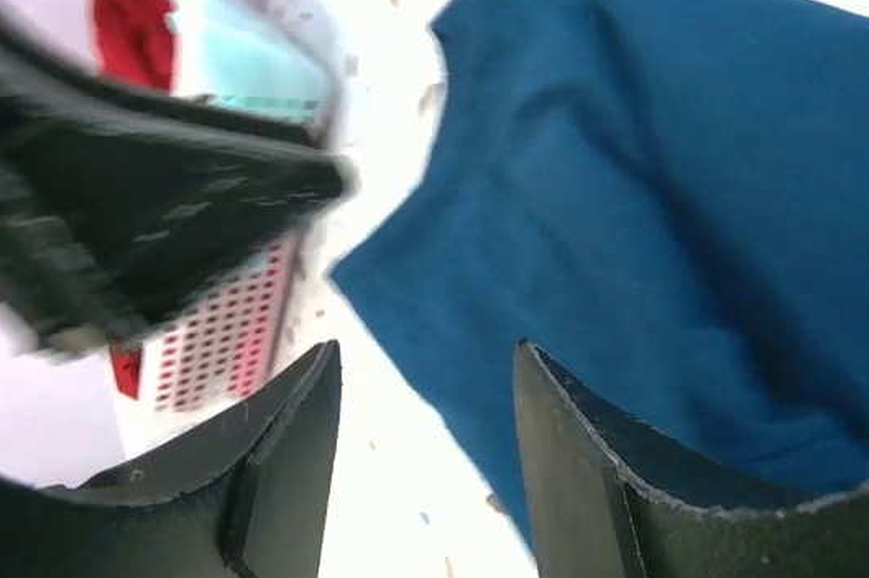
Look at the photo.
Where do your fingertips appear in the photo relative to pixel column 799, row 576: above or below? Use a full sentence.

In the photo, the fingertips are above pixel column 799, row 576.

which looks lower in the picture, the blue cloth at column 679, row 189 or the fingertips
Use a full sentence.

In the picture, the fingertips appear lower than the blue cloth at column 679, row 189.

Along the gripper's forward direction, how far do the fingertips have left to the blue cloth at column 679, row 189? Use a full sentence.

For the fingertips to be even with the blue cloth at column 679, row 189, the arm must advance 6.3 centimeters.

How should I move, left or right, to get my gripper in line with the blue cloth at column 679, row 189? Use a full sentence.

In the photo, the blue cloth at column 679, row 189 is found to the right of the gripper.

